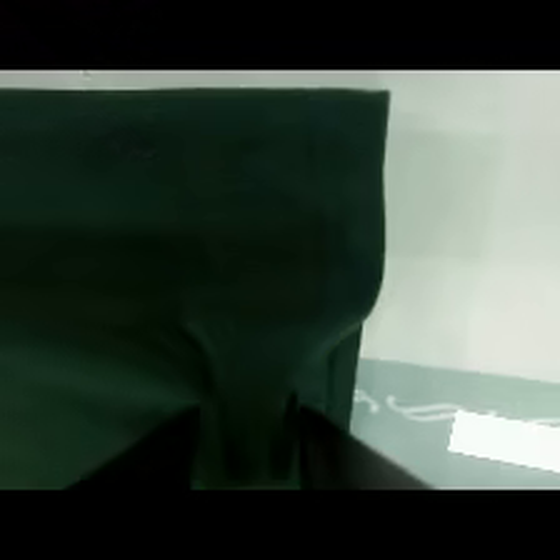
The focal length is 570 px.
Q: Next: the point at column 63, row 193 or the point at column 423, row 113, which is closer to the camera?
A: The point at column 423, row 113
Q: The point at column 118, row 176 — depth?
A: 18.8 centimetres
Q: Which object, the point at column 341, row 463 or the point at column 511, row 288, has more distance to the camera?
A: The point at column 511, row 288
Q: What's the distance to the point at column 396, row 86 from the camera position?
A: 16.7 centimetres
